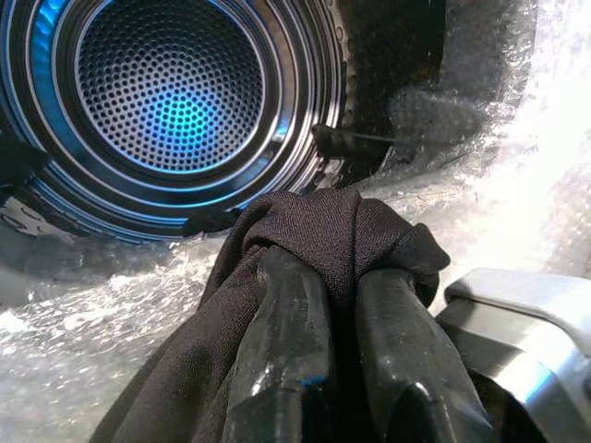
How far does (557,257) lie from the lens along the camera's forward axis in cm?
24.5

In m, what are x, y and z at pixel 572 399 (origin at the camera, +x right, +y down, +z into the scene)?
(0.055, 0.036, 0.075)

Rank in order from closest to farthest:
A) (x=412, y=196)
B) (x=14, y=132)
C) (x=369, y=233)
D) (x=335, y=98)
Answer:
(x=369, y=233)
(x=412, y=196)
(x=14, y=132)
(x=335, y=98)

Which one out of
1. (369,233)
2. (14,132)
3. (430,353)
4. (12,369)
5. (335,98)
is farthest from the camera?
(335,98)

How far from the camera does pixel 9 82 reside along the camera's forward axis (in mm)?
540

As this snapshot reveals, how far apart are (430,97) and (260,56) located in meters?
0.513

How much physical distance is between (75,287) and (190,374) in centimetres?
11.2

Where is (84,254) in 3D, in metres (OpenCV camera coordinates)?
(-0.123, 0.019, 0.214)

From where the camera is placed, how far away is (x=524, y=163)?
226 mm

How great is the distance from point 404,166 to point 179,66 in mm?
528

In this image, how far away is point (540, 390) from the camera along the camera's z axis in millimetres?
75

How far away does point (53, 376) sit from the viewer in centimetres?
16.0

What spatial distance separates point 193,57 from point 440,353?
0.731 metres

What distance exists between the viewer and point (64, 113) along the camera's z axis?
60.1cm

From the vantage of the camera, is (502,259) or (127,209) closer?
(502,259)

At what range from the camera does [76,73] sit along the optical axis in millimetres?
605

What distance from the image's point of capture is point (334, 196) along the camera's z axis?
9.3 centimetres

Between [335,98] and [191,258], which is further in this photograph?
[335,98]

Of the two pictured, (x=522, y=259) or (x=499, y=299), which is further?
(x=522, y=259)

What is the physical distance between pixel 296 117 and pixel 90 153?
372 mm

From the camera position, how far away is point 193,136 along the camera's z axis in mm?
705

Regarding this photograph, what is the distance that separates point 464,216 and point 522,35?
111 millimetres

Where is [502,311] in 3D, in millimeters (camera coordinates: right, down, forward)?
(49, 21, 89)
